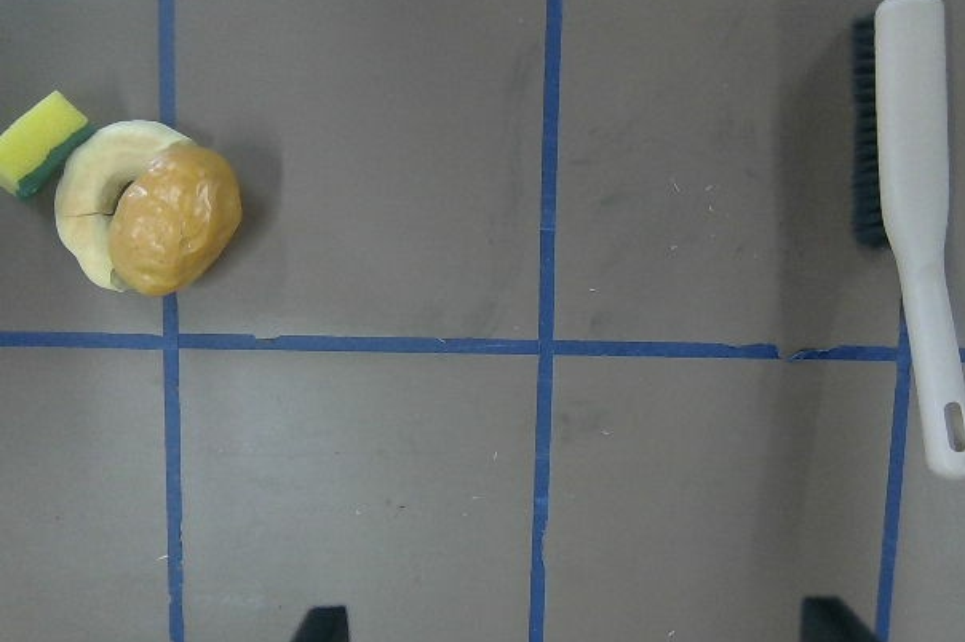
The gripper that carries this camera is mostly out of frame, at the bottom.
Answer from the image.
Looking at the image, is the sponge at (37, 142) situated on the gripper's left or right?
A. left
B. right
A
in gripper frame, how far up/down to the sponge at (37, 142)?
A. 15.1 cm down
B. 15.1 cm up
B
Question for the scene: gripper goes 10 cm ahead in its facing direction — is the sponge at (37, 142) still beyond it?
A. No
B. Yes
B
